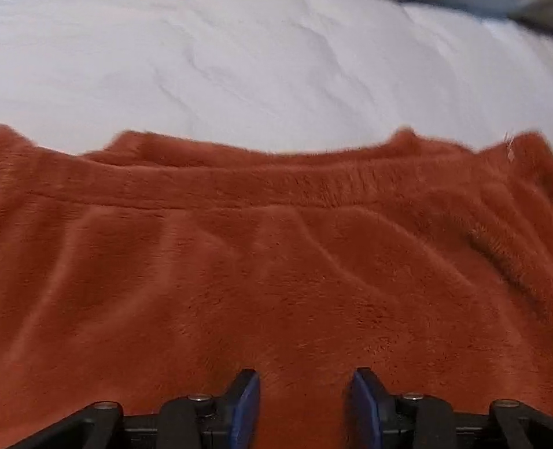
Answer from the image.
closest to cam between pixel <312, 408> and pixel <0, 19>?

pixel <312, 408>

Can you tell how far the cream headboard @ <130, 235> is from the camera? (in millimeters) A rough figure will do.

Not in this picture.

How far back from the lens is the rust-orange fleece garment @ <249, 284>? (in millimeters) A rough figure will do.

159

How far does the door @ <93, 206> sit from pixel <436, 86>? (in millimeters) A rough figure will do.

No door in view.

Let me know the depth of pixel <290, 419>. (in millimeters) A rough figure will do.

132

